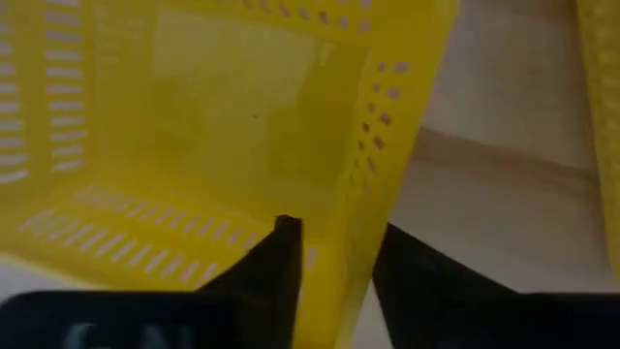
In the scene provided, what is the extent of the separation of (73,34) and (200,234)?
0.350 ft

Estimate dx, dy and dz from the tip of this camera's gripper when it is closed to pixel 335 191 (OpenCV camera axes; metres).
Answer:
(0.001, -0.013, 0.034)

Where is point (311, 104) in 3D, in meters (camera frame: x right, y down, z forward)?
(0.000, -0.032, 0.136)

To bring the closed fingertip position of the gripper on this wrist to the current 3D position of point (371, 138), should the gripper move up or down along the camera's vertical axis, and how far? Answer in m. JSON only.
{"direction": "up", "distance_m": 0.032}

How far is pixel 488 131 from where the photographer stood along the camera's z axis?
126 millimetres

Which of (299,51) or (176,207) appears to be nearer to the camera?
(299,51)

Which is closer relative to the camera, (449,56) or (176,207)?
(449,56)

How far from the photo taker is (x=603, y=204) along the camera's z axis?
124mm

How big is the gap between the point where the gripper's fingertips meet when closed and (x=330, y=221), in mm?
36

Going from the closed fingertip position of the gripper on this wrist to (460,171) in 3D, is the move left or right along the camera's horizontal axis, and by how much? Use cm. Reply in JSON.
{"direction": "right", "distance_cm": 5.3}

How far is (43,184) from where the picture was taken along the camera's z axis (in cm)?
14.2

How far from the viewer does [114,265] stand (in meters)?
0.120

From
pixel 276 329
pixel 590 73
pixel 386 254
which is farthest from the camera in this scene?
pixel 590 73

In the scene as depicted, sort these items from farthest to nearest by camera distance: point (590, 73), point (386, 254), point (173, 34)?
1. point (173, 34)
2. point (590, 73)
3. point (386, 254)

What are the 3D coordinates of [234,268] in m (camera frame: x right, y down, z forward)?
(-0.017, 0.019, 0.067)

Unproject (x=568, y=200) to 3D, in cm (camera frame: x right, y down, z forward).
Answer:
(10.5, 0.9, 12.7)

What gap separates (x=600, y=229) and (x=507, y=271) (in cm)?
3.9

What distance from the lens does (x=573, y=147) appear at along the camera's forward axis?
12.1 centimetres

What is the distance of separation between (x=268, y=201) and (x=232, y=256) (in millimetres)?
32

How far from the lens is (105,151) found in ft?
0.522

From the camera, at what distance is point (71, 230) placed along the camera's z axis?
5.15 inches

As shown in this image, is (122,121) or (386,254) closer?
(386,254)

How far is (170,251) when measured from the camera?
0.129 metres

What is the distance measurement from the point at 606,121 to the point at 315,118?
0.362 ft

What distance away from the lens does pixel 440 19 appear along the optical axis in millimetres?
63

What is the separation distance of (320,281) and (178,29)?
0.123 metres

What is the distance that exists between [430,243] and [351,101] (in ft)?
0.243
